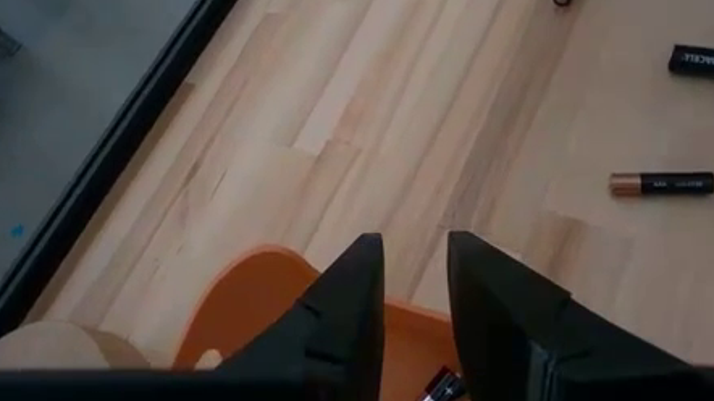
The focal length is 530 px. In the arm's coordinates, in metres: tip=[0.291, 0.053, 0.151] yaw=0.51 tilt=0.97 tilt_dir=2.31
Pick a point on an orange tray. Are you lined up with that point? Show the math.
Orange tray: at (257, 288)
Spot straight below the gripper: (492, 391)
Offset right in the image ≈ -0.088 m
Offset up in the image ≈ 0.037 m
Image right, in the arm's axes = (cos(yaw), sin(yaw)) = (cos(0.51), sin(0.51)) = (0.873, 0.488)
Image up, in the arm's axes = (-sin(yaw), cos(yaw)) = (-0.488, 0.873)
Move = offset right · image right + offset up · image up = -0.088 · (0.873, 0.488) + 0.037 · (-0.488, 0.873) = (-0.095, -0.011) m
New position = tip + move = (0.291, 0.053) + (-0.095, -0.011) = (0.196, 0.042) m
Distance to move = √((-0.095)² + (-0.011)²) = 0.096 m
Lined up (within 0.02 m)? 0.096 ≥ 0.02, so no
